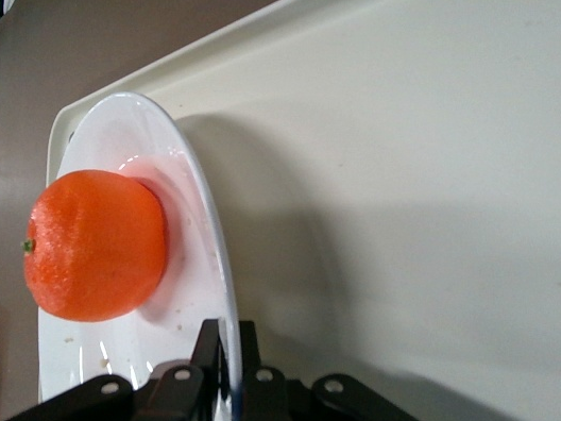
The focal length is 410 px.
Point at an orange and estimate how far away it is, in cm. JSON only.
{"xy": [92, 248], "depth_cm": 18.2}
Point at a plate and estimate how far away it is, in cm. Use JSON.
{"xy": [131, 131], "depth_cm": 21.0}
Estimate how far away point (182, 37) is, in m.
0.236
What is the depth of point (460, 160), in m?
0.122
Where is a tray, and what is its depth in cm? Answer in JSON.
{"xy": [427, 152], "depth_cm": 12.9}
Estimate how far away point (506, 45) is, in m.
0.115
